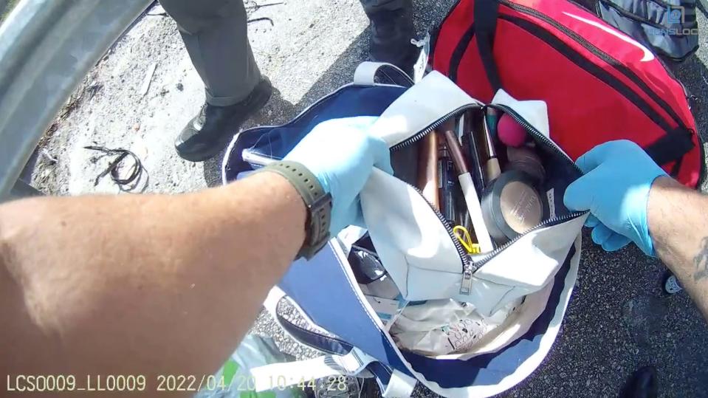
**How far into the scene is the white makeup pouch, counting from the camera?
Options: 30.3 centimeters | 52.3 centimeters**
52.3 centimeters

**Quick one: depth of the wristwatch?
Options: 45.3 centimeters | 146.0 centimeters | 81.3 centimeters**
45.3 centimeters

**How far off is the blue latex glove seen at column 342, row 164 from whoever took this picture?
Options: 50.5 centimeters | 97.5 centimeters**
50.5 centimeters

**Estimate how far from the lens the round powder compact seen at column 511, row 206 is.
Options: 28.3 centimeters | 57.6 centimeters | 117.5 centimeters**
57.6 centimeters

